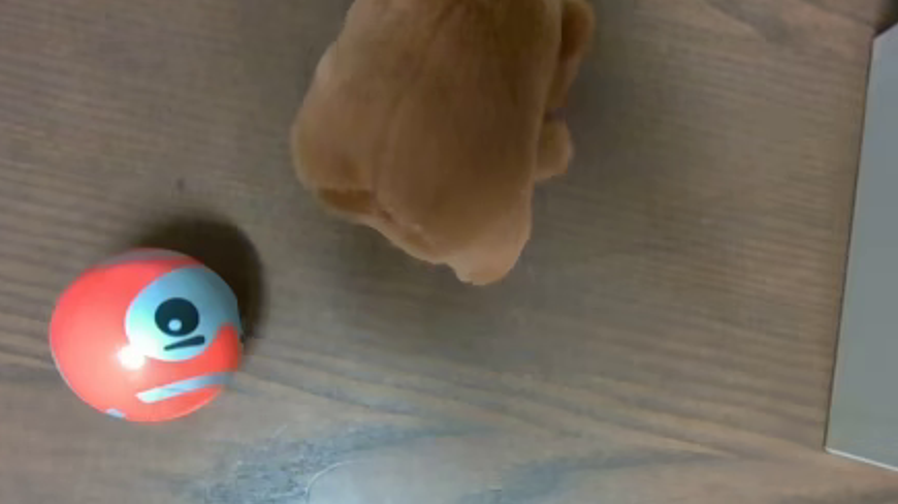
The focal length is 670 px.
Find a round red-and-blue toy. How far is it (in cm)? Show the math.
Pixel: (145, 329)
Endpoints: (146, 250), (146, 420)
Apparent size = 420 − 250 = 170 px
Real size ≈ 5.6 cm
Distance from the camera = focal length × real size ÷ apparent size = 670 × 5.6 ÷ 170 = 22.1 cm
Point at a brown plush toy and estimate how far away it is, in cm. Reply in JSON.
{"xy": [430, 133], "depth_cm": 20.0}
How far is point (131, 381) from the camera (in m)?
0.211
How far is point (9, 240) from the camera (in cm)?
25.2
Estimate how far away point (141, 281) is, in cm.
20.9
